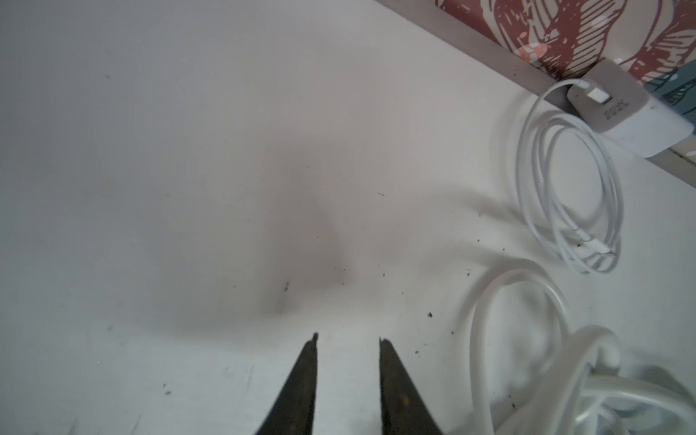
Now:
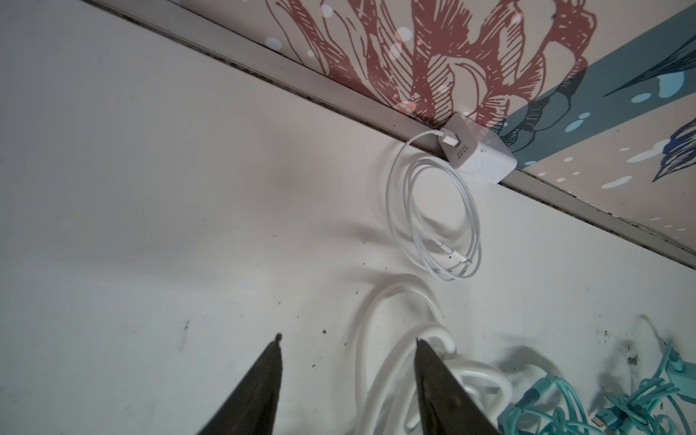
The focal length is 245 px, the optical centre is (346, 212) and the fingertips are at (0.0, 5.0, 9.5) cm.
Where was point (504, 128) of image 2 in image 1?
[669, 82]
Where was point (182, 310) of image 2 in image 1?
[282, 270]
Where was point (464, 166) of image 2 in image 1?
[615, 130]
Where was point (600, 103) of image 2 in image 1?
out of view
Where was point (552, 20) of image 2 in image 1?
out of view
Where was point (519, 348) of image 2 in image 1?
[651, 368]
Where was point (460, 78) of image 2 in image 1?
[634, 4]
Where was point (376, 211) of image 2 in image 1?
[497, 179]
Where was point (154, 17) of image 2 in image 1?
out of view
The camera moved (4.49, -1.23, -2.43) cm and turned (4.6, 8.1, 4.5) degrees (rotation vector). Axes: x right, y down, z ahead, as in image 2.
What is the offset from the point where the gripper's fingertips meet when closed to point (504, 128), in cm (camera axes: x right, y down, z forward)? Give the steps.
In image 1: (669, 82)
Lens distortion: small
Without the rotation = (669, 82) rotated by (-4.6, -8.1, -4.5) degrees = (572, 104)
Parallax in x = 572 - 504 = 68 px
Pixels from centre = 572 - 346 = 226 px
Depth = (focal length * move right - pixels from centre * move ahead) / parallax = (245 * 4.49 - 226 * (-2.43)) / 68 = (1100.05 - (-549.18)) / 68 = 1649.23 / 68 = 24.3 cm
Right of the camera ~ 15.7 cm
Down from the camera ~ -7.9 cm
From the fingertips = (right, down, depth) - fingertips = (15.7, -7.9, 24.3) - (0.0, 5.0, 9.5) = (15.7, -12.9, 14.8) cm
Would closing now pinch that exact spot? no
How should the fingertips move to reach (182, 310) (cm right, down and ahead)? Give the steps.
In image 1: (282, 270)
Lens distortion: small
Without the rotation = (282, 270) rotated by (-4.6, -8.1, -4.5) degrees = (247, 301)
Parallax in x = 247 - 182 = 65 px
Pixels from centre = 247 - 346 = -99 px
Depth = (focal length * move right - pixels from centre * move ahead) / parallax = (245 * 4.49 - (-99) * (-2.43)) / 65 = (1100.05 - 240.57) / 65 = 859.48 / 65 = 13.2 cm
Right of the camera ~ -8.9 cm
Down from the camera ~ 5.0 cm
From the fingertips = (right, down, depth) - fingertips = (-8.9, 5.0, 13.2) - (0.0, 5.0, 9.5) = (-8.9, 0.0, 3.7) cm
Would closing now pinch that exact spot? no
